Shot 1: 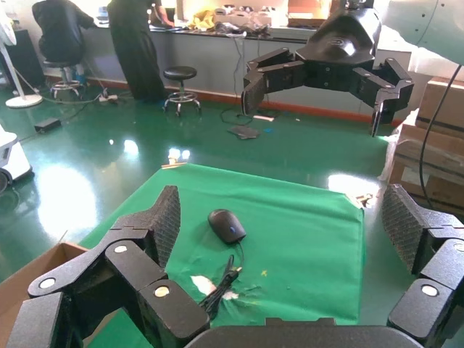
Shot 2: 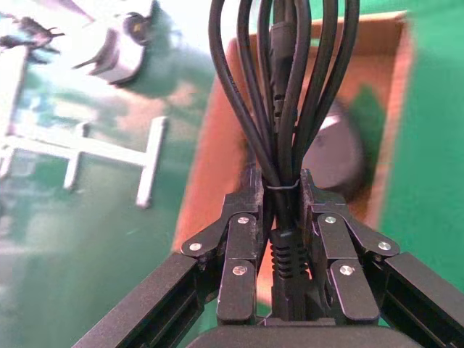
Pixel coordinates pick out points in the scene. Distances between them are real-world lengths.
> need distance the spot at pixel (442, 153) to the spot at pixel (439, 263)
0.3 feet
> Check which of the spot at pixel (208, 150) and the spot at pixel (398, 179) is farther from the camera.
the spot at pixel (208, 150)
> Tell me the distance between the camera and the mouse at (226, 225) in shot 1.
2.3 feet
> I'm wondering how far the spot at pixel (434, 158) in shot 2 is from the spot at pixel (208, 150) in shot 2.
0.7 feet
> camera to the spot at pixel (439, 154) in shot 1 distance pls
5.6 feet
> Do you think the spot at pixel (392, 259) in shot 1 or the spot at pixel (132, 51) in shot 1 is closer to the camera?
the spot at pixel (392, 259) in shot 1
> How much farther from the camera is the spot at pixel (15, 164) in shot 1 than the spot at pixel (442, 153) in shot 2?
6.4 feet
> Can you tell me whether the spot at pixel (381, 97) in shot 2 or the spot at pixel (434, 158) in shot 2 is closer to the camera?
the spot at pixel (434, 158) in shot 2
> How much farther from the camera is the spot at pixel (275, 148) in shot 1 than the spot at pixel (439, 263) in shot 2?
7.8 feet
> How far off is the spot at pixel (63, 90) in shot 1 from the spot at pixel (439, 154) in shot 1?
12.7 feet
